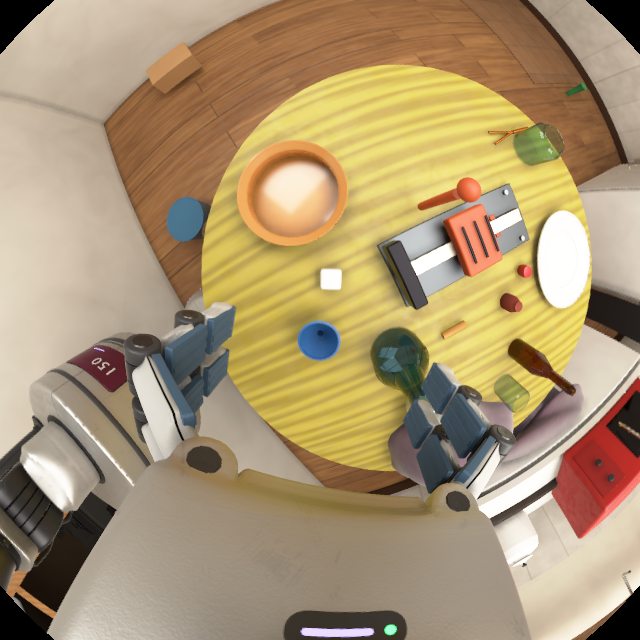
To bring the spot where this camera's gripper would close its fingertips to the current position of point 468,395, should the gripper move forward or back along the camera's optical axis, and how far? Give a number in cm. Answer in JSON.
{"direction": "back", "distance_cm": 4.0}

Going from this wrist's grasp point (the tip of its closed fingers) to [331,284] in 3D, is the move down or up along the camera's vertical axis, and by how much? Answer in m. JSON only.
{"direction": "up", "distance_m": 0.097}

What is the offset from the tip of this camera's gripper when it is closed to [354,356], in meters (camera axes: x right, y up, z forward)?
(0.071, -0.049, 0.393)

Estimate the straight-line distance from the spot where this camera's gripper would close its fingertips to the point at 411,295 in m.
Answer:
0.334

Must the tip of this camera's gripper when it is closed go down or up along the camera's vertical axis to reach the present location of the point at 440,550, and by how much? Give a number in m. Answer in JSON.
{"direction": "down", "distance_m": 0.016}

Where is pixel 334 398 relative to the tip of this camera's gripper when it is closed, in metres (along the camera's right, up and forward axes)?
(0.030, -0.156, 0.430)

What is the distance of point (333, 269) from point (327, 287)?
0.117 feet

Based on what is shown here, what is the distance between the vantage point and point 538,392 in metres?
0.553

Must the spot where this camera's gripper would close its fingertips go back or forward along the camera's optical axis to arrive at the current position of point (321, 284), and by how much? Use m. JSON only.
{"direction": "forward", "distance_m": 0.323}

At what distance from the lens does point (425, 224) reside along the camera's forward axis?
0.435m

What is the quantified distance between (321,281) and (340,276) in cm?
3.7

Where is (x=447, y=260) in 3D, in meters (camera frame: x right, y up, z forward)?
(0.258, 0.120, 0.453)

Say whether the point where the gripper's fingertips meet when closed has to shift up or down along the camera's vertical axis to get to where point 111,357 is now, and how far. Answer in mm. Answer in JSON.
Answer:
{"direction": "down", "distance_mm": 40}

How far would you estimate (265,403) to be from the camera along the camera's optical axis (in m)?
0.592

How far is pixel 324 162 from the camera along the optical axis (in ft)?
1.332

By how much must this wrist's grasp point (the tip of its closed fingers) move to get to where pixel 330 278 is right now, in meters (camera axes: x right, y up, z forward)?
(0.015, 0.108, 0.317)

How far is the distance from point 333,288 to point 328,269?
0.037 metres

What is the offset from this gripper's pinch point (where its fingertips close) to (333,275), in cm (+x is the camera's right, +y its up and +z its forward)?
(2.1, 11.3, 31.5)

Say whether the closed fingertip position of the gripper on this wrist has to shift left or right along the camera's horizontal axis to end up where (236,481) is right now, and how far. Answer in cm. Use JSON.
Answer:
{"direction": "left", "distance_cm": 2.1}

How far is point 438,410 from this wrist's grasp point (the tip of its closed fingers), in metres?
0.068
